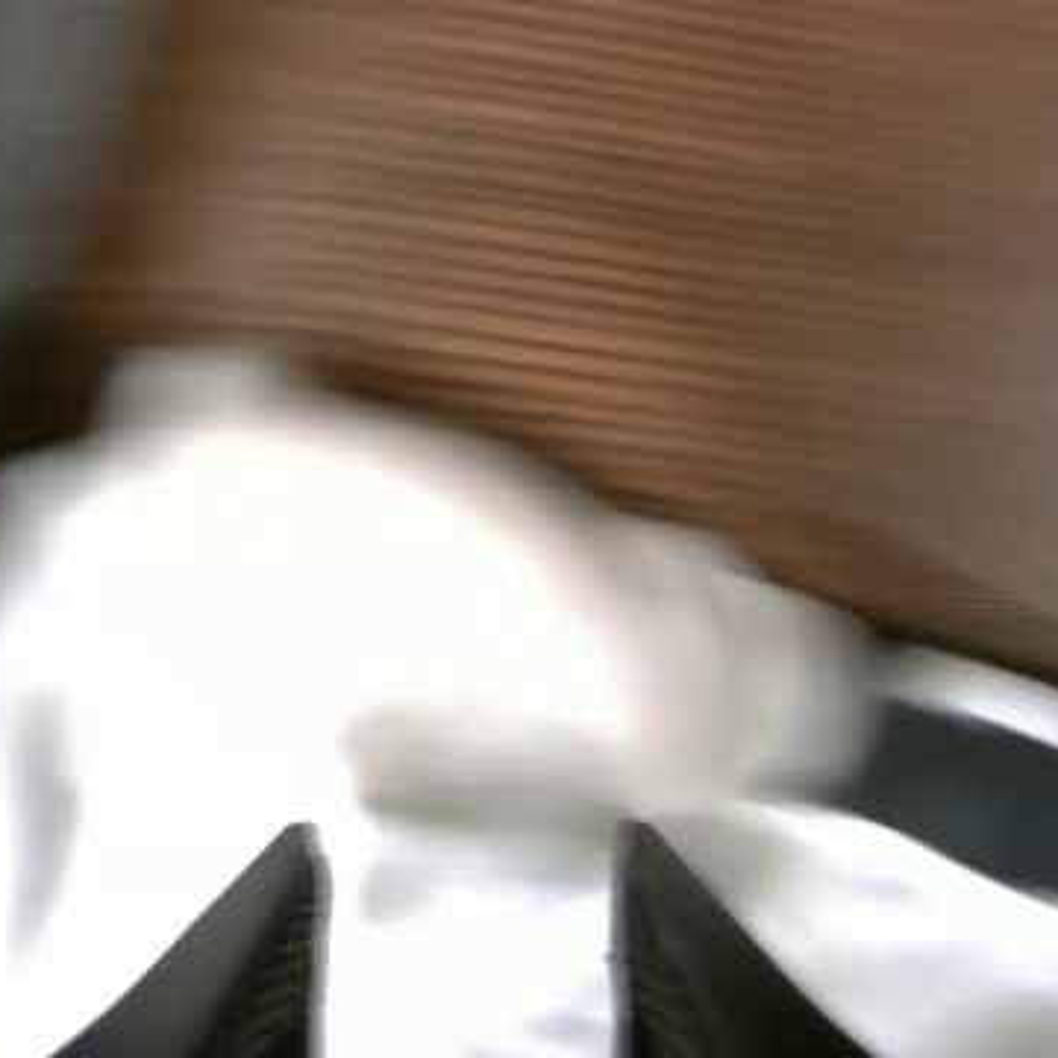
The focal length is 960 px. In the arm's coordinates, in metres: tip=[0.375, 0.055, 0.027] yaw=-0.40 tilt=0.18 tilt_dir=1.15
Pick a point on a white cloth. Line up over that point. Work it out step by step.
White cloth: at (310, 618)
Spot straight below the gripper: (470, 719)
Error right in the picture ~ -0.020 m
Error up in the picture ~ 0.014 m
Picture right, in the arm's axes = (cos(yaw), sin(yaw)) = (cos(-0.40), sin(-0.40)) = (0.921, -0.389)
Picture up, in the arm's axes = (-sin(yaw), cos(yaw)) = (0.389, 0.921)
Move = error right * picture right + error up * picture up = -0.020 * (0.921, -0.389) + 0.014 * (0.389, 0.921) = (-0.013, 0.021) m
Goal = tip + move = (0.375, 0.055) + (-0.013, 0.021) = (0.362, 0.076) m
Distance to move = sqrt((-0.013)**2 + 0.021**2) = 0.025 m
Lined up to begin with (within 0.02 m)? 0.025 >= 0.02, so no
